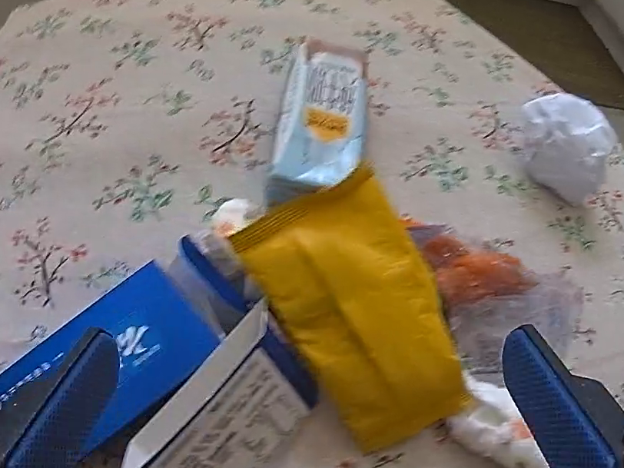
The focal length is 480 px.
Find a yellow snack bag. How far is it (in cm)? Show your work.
Position in the image: (345, 280)
Opposite edges: (298, 350), (430, 273)
Size in the image = sqrt((430 - 298)**2 + (350 - 273)**2) = 153 px
Physical size ~ 7.1 cm
Depth = focal length * physical size / size in the image = 480 * 7.1 / 153 = 22.3 cm
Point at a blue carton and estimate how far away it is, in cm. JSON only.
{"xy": [161, 336], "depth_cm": 19.5}
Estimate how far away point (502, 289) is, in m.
0.228
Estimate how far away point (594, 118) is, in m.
0.292
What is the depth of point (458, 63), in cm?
39.1
